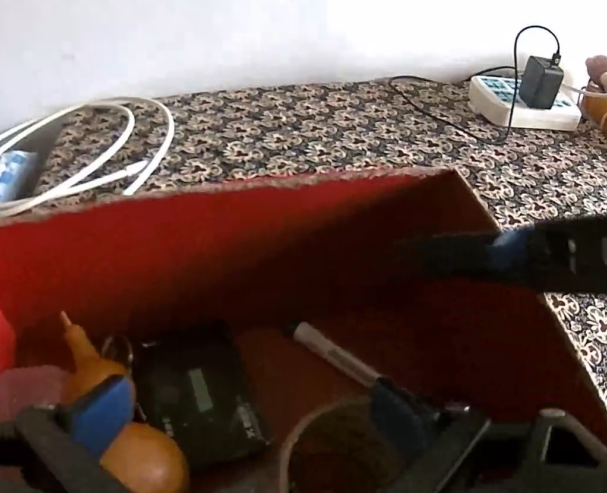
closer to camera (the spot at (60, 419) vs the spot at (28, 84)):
the spot at (60, 419)
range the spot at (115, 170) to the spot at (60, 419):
38.4 cm
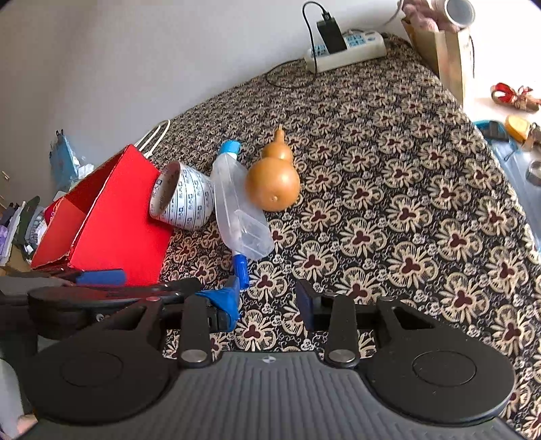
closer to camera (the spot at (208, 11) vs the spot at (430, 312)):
the spot at (430, 312)
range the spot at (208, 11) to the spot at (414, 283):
65.4 cm
